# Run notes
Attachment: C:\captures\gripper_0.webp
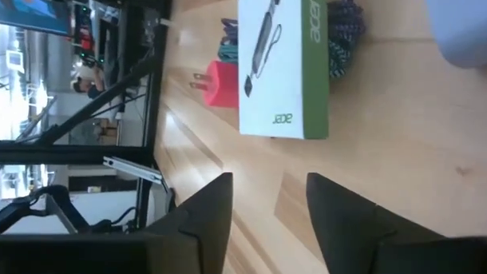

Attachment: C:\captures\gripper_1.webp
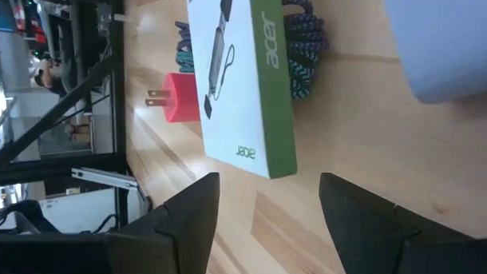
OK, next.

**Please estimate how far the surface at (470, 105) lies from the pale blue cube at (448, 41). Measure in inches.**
Approximately 1.2 in.

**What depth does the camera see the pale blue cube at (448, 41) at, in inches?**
Approximately 2.5 in.

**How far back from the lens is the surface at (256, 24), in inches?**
Approximately 4.1 in.

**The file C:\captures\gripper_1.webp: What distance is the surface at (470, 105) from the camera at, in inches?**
Approximately 3.2 in.

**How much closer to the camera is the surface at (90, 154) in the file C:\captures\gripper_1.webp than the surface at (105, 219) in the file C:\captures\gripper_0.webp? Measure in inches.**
4.4 in.

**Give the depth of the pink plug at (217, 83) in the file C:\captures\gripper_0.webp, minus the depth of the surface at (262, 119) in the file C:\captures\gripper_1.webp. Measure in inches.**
4.3 in.

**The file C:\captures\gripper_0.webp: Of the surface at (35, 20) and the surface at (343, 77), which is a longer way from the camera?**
The surface at (35, 20).

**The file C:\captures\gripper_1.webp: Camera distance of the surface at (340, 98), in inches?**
Approximately 4.8 in.

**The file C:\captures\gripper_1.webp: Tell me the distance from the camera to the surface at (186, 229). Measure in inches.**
Approximately 2.6 in.

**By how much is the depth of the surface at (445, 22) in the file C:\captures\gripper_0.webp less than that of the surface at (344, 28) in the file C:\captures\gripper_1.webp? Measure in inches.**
1.3 in.

